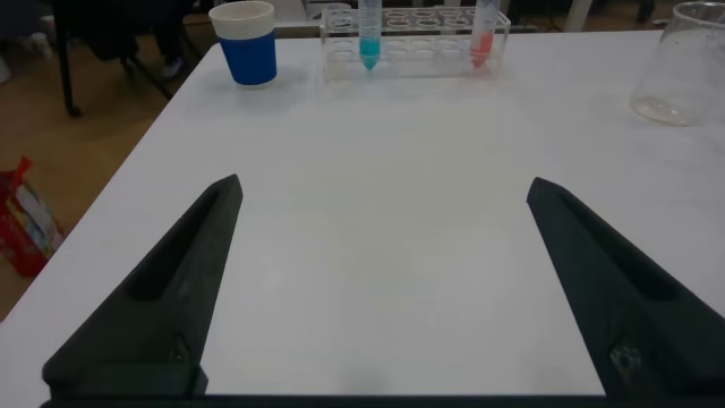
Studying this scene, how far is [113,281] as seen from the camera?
0.270 m

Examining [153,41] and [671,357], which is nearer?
[671,357]

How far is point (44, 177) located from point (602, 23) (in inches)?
141.65

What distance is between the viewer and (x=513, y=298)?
9.91 inches

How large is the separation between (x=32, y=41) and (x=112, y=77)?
0.788m

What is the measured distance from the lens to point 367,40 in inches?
18.48

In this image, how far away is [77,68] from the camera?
7.554 ft

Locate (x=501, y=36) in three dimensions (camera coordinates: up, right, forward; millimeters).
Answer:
(236, 206, 517)

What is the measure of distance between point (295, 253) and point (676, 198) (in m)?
0.336

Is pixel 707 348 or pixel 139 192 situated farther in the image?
pixel 139 192

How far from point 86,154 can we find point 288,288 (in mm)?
1809

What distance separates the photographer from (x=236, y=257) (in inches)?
11.12

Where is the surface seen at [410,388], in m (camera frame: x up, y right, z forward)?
(-0.107, 0.031, 0.212)

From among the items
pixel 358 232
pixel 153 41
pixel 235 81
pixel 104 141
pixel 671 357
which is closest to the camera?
pixel 671 357

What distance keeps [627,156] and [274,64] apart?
0.425 meters

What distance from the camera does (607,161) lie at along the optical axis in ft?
1.184

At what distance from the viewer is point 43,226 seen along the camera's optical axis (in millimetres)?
1106

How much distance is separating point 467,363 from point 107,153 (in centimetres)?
186.7

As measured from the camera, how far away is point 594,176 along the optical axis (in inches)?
13.59

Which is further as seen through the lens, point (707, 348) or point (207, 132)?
point (207, 132)

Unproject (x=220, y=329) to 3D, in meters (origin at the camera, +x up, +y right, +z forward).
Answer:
(-0.083, -0.090, 0.240)

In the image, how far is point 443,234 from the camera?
0.296 m

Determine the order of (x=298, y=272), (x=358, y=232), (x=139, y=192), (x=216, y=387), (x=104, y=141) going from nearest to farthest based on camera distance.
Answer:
1. (x=216, y=387)
2. (x=298, y=272)
3. (x=358, y=232)
4. (x=139, y=192)
5. (x=104, y=141)
